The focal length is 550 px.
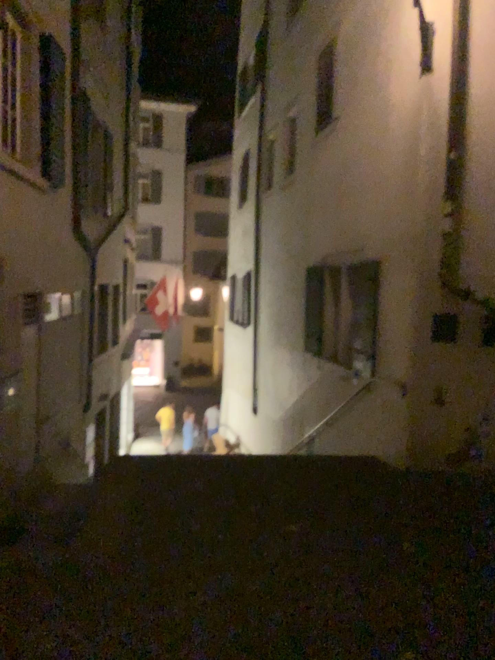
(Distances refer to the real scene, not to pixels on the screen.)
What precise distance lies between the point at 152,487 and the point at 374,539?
1975 millimetres

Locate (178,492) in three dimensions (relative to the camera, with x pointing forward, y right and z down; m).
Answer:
(4.69, -0.58, 1.44)

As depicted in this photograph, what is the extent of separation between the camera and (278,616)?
2.91 metres

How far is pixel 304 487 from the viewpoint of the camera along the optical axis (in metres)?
4.87

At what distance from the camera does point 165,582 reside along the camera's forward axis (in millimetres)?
3189

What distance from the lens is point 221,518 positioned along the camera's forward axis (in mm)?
4129

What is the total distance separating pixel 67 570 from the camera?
3293 mm

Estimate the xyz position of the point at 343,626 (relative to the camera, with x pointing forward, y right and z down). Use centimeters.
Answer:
(285, 50, 157)

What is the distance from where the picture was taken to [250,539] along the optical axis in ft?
12.4

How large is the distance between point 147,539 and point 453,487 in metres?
2.76

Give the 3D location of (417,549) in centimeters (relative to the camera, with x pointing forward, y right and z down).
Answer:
(373, 116, 153)

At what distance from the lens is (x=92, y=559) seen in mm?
3434

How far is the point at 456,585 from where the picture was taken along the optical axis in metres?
3.31

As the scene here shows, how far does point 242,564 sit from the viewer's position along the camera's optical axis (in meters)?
3.43
